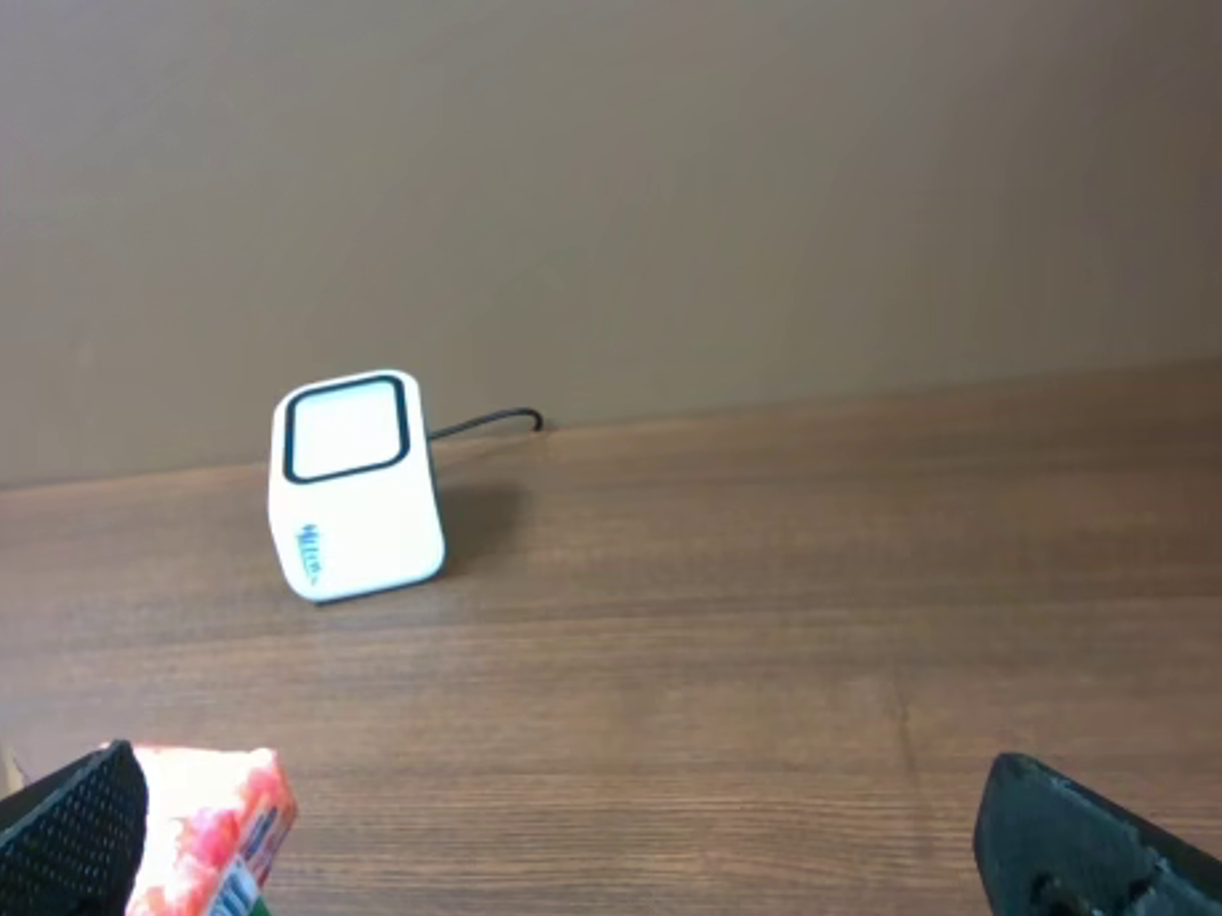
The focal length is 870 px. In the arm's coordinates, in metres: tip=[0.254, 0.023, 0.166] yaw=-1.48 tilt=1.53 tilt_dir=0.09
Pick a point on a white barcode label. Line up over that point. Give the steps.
White barcode label: at (235, 901)
Spot straight below the gripper: below the picture
Offset right in the picture: about -0.087 m
Offset up in the picture: about 0.060 m
Picture right, in the arm's axes = (cos(yaw), sin(yaw)) = (cos(-1.48), sin(-1.48)) = (0.091, -0.996)
Picture up, in the arm's axes = (-sin(yaw), cos(yaw)) = (0.996, 0.091)
Move = offset right * picture right + offset up * picture up = -0.087 * (0.091, -0.996) + 0.060 * (0.996, 0.091) = (0.052, 0.092) m
Goal = tip + move = (0.254, 0.023) + (0.052, 0.092) = (0.306, 0.115) m
Distance to move = sqrt(0.052^2 + 0.092^2) = 0.106 m
Lined up before the move (within 0.02 m)? 0.106 >= 0.02, so no
